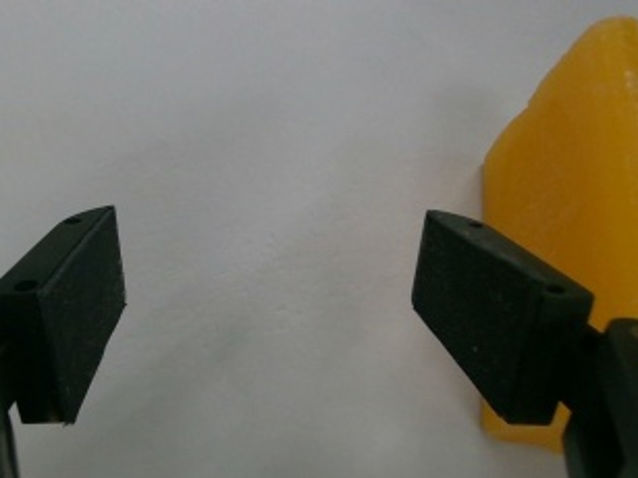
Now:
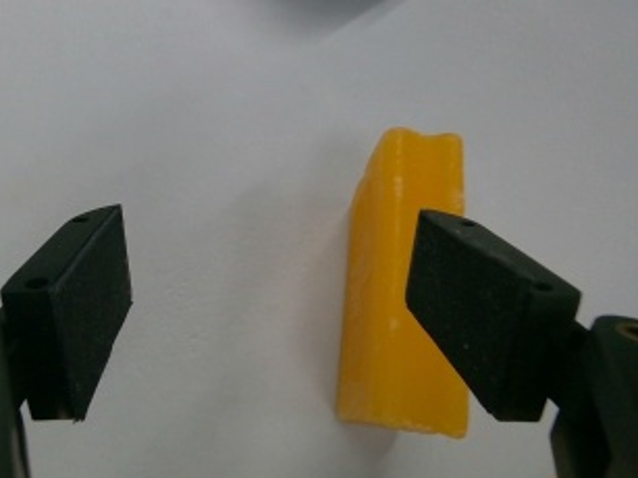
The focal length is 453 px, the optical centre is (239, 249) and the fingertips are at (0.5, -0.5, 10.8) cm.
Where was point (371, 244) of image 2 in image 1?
[578, 168]
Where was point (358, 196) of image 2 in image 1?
[510, 138]
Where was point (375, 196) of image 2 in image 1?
[582, 104]
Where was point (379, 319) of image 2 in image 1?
[614, 263]
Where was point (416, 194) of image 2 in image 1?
out of view
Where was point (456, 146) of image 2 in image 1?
out of view
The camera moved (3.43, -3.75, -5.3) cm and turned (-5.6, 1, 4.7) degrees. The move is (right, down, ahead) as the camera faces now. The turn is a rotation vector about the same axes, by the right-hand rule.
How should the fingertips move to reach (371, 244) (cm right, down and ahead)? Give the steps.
Same point in image 1: (578, 168)
Lens distortion: small
With the camera's turn undone = (578, 168) rotated by (5.6, -1, -4.7) degrees = (565, 95)
Shift in x = 565 - 371 = 194 px
Pixels from centre = 565 - 239 = 326 px
Depth = (focal length * move right - pixels from centre * move ahead) / shift = (453 * 3.43 - 326 * (-5.3)) / 194 = (1553.79 - (-1727.8)) / 194 = 3281.59 / 194 = 16.9 cm
Right of the camera = (x - centre x) * depth / focal length = (371 - 239) * 16.9 / 453 = 4.9 cm
Down from the camera = (y - centre y) * depth / focal length = (244 - 249) * 16.9 / 453 = -0.2 cm
From the fingertips = (right, down, depth) - fingertips = (4.9, -0.2, 16.9) - (0.5, -0.5, 10.8) = (4.4, 0.3, 6.1) cm
Would the fingertips close on that exact spot? no
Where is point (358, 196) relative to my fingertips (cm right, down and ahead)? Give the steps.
Same point in image 1: (510, 138)
Lens distortion: small
With the camera's turn undone = (510, 138) rotated by (5.6, -1, -4.7) degrees = (496, 69)
Shift in x = 496 - 358 = 138 px
Pixels from centre = 496 - 239 = 257 px
Depth = (focal length * move right - pixels from centre * move ahead) / shift = (453 * 3.43 - 257 * (-5.3)) / 138 = (1553.79 - (-1362.1)) / 138 = 2915.89 / 138 = 21.1 cm
Right of the camera = (x - centre x) * depth / focal length = (358 - 239) * 21.1 / 453 = 5.5 cm
Down from the camera = (y - centre y) * depth / focal length = (196 - 249) * 21.1 / 453 = -2.5 cm
From the fingertips = (right, down, depth) - fingertips = (5.5, -2.5, 21.1) - (0.5, -0.5, 10.8) = (5.0, -2.0, 10.3) cm
Would the fingertips close on that exact spot? no
